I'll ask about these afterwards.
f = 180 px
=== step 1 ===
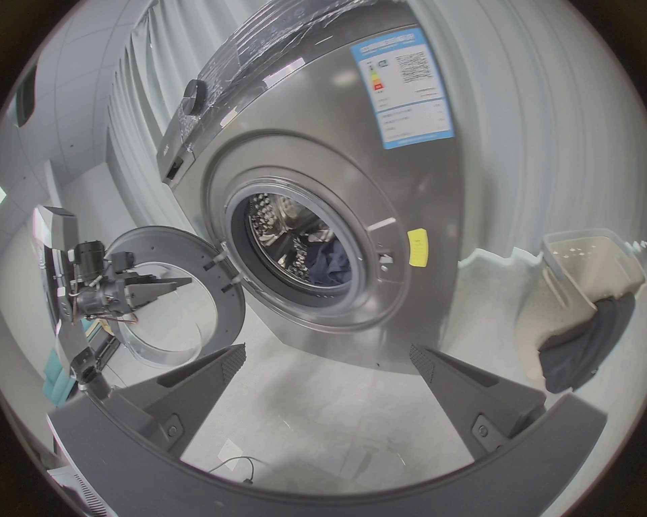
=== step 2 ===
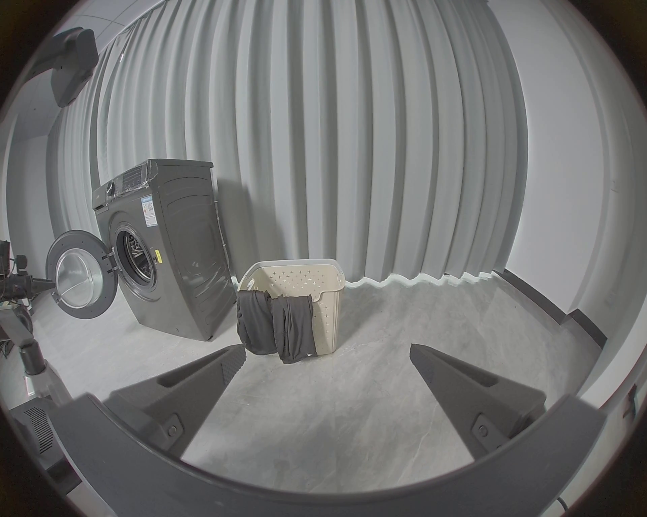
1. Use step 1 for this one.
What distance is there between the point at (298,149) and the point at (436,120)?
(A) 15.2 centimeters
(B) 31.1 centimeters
A
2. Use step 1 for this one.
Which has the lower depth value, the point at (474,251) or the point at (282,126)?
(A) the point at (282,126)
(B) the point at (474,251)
A
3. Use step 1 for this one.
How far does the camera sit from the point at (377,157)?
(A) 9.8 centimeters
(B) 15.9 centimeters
B
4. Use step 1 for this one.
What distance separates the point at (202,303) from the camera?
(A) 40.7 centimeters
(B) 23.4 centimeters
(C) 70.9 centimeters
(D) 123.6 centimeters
A
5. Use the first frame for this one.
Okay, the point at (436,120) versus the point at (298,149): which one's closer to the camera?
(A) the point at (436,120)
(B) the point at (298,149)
A
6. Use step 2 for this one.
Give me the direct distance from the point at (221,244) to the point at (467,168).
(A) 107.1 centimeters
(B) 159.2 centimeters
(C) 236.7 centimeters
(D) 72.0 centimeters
B
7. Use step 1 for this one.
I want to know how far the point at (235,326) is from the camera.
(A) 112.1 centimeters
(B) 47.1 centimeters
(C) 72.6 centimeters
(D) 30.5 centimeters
B
